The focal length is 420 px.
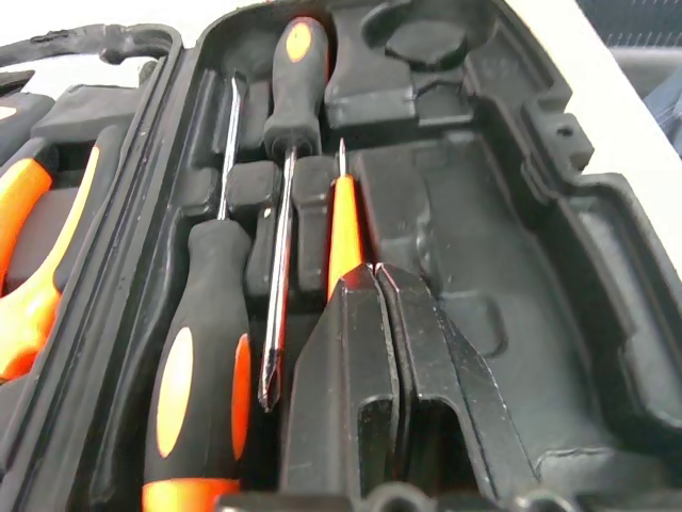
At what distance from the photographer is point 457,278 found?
0.13m

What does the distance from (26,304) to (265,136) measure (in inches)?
3.61

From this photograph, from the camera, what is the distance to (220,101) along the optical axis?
0.18 m

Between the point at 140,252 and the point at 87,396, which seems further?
the point at 140,252

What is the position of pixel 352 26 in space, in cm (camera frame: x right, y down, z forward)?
(0.5, -10.4, 18.7)

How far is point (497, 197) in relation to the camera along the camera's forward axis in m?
0.14

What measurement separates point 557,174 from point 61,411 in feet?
0.47

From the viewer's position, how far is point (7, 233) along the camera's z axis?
5.63 inches

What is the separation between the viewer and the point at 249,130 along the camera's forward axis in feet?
0.55

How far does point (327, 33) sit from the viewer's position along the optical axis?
0.20 meters

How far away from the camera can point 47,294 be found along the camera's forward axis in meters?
0.12

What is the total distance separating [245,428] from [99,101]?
155 millimetres

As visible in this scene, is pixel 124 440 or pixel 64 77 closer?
pixel 124 440

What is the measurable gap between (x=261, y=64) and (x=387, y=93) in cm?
7.0

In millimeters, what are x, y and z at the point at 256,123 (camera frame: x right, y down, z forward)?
(-34, -54, 169)

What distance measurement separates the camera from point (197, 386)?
0.10 metres

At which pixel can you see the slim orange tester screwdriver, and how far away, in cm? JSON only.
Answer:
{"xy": [344, 229], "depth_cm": 12.1}

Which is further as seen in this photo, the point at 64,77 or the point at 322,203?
the point at 64,77
